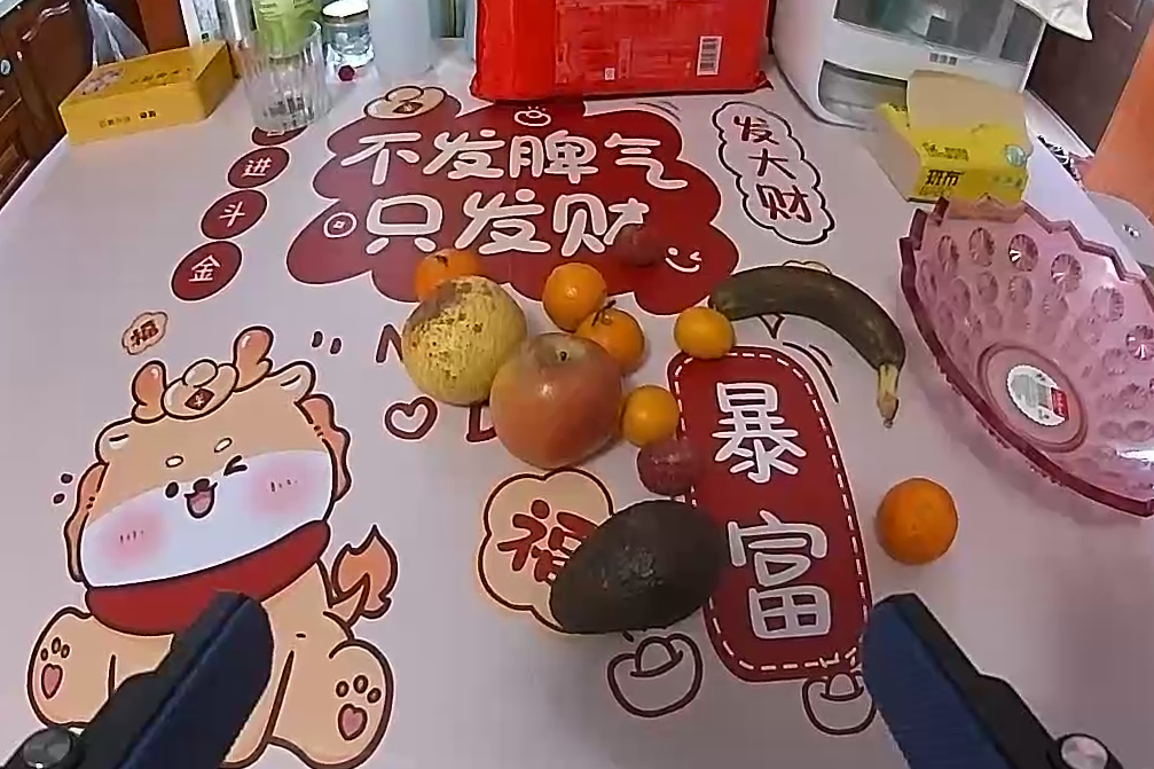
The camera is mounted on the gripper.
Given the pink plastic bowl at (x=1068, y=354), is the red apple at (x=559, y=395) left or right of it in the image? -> Left
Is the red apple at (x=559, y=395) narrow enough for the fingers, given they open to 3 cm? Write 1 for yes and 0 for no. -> 0
